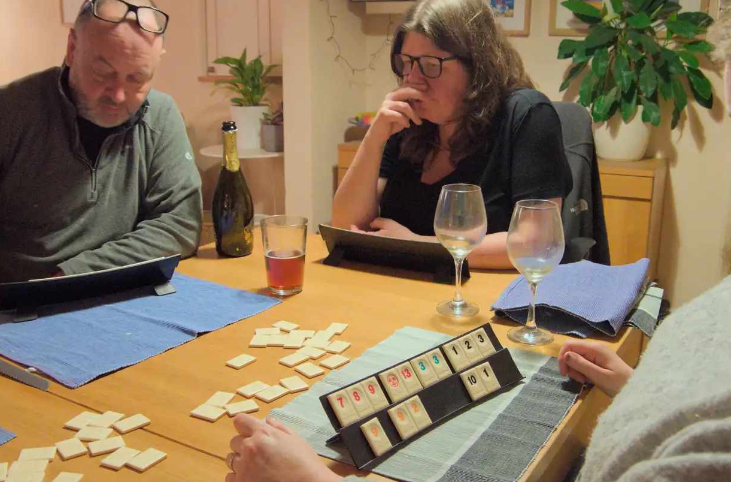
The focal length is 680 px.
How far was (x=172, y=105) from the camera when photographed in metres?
2.02

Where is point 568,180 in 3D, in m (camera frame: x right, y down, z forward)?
(0.55, -0.16, 1.85)

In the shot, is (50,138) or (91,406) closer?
(91,406)

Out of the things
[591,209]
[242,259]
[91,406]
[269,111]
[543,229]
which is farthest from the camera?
[269,111]

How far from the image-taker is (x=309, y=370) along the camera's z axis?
3.55 feet

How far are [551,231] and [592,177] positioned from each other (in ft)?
3.50

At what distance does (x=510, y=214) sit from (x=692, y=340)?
1.02 meters

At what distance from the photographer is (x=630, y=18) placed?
310cm

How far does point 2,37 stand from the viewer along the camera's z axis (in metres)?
5.08

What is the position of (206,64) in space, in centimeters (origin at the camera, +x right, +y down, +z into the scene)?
(-98, -109, 417)

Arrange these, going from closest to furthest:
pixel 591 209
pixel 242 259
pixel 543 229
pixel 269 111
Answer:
pixel 543 229, pixel 242 259, pixel 591 209, pixel 269 111

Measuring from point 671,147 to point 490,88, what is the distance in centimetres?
188

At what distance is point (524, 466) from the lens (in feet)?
2.77

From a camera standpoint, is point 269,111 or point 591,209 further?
point 269,111

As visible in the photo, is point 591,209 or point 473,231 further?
point 591,209

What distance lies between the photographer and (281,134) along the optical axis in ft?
12.5

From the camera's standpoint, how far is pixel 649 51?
10.0ft

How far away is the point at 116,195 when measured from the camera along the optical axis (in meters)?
1.85

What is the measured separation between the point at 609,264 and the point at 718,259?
4.97 feet

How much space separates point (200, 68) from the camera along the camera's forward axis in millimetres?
4184

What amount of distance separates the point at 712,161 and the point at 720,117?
0.21 meters

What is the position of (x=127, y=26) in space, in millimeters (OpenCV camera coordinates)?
(-598, -538, 1703)

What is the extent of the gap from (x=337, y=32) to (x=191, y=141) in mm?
1340
